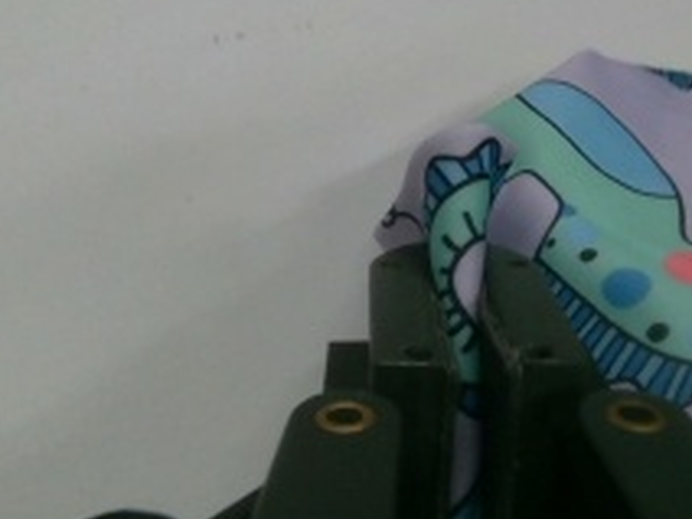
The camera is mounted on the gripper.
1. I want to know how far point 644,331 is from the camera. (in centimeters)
12.4 cm from the camera.
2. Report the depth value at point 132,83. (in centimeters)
The depth is 15.6 cm.
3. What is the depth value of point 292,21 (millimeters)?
I'd say 174 mm.
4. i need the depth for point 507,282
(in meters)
It's roughly 0.096 m from the lens.
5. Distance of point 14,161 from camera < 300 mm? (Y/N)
Y
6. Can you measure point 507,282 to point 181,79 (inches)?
Estimated: 3.8 in.
